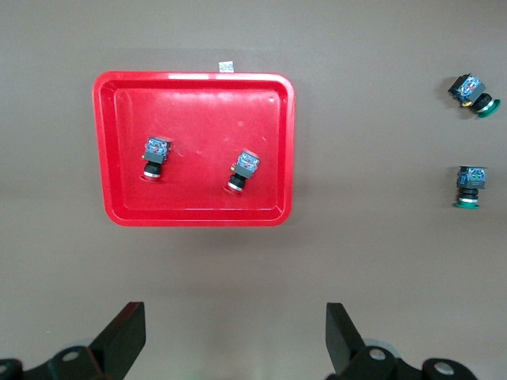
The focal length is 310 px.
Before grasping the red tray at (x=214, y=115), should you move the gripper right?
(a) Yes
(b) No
b
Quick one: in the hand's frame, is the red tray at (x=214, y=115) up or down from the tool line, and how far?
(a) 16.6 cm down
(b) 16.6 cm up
b
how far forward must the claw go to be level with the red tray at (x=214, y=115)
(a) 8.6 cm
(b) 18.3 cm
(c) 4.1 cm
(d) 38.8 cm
d
